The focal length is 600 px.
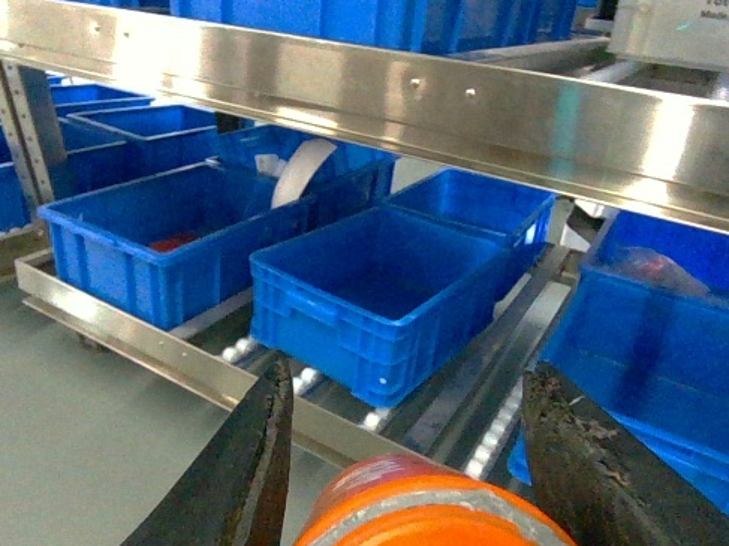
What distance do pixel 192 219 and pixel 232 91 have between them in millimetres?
844

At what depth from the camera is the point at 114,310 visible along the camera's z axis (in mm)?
1103

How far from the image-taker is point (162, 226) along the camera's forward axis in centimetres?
140.5

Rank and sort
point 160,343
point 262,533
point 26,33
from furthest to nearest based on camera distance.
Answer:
point 160,343 > point 26,33 > point 262,533

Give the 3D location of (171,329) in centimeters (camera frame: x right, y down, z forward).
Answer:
(-35.0, 10.1, 107.4)

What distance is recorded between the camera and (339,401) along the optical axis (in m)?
0.99

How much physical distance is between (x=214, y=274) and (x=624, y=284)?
75.3 cm

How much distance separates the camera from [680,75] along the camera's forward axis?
1079mm

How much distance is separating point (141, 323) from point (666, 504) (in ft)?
3.61

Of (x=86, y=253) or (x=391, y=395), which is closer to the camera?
(x=391, y=395)

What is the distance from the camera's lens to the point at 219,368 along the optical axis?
1006mm

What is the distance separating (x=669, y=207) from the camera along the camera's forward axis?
51.7 cm

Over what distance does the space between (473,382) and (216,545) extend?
988mm

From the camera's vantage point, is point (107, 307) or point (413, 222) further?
point (413, 222)

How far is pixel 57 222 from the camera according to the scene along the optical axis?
1.10m

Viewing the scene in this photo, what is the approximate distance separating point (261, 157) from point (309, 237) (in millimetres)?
424

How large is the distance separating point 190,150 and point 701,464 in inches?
59.65

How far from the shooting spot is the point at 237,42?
0.66m

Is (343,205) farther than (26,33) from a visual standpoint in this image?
Yes

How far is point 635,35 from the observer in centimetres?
106.2

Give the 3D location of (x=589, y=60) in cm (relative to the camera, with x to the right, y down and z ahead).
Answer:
(38.5, -36.8, 104.0)

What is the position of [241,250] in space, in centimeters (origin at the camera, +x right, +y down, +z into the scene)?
(-24.5, -4.6, 118.0)

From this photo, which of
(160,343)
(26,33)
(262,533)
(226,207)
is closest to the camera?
(262,533)
